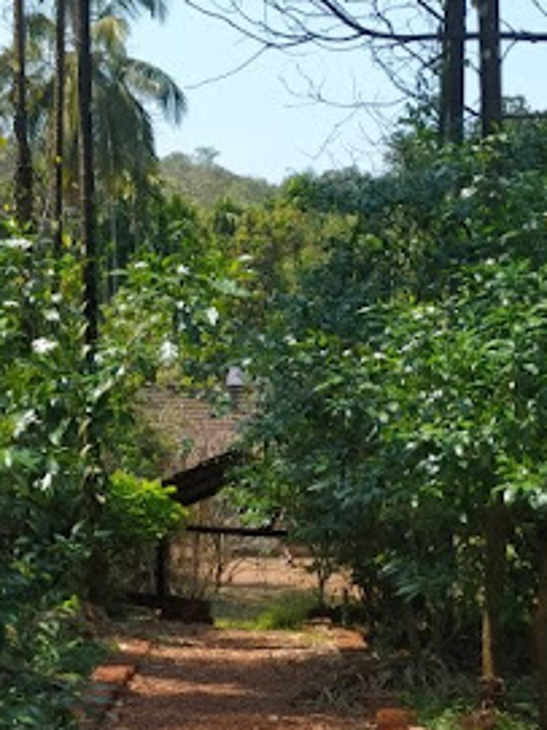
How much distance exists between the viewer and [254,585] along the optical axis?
15660mm

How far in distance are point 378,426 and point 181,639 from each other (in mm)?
5258

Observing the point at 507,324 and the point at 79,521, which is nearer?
the point at 79,521

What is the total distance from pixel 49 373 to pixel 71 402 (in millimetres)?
145

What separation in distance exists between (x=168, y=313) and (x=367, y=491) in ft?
11.5

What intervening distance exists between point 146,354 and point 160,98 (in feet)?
112

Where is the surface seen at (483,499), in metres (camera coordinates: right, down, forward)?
(0.83, 0.53, 4.98)

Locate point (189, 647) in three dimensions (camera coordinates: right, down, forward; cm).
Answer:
(-66, 224, 989)

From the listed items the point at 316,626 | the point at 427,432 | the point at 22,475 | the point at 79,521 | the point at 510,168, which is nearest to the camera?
the point at 22,475

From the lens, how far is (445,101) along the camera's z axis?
24.4 feet

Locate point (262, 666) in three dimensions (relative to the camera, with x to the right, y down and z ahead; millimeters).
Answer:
(-76, 2163, 8961)

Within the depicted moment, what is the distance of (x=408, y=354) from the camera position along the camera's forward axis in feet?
16.1

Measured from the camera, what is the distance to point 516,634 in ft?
25.1

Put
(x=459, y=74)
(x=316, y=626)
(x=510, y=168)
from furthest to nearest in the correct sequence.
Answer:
(x=316, y=626) → (x=459, y=74) → (x=510, y=168)

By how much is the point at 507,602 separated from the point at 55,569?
3.74 metres

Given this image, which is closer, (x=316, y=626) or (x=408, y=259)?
(x=408, y=259)

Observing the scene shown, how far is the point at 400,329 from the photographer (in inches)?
199

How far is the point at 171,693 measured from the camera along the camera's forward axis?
7.90m

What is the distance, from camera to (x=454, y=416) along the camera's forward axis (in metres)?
4.53

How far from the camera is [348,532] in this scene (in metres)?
7.76

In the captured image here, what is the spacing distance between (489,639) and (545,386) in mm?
2550

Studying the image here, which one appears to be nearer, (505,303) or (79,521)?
(79,521)

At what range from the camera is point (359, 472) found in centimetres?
667
